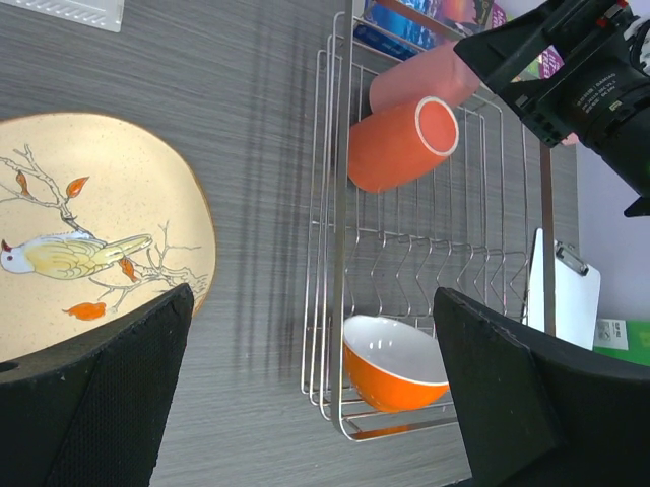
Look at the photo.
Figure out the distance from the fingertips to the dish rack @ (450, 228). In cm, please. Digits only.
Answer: 44.0
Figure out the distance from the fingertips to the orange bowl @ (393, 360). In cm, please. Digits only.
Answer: 27.7
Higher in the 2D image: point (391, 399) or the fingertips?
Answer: the fingertips
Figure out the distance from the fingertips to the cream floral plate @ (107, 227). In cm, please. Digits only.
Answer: 25.2
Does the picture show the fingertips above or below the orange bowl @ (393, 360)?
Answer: above
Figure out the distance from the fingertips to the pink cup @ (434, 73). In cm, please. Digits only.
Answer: 32.9
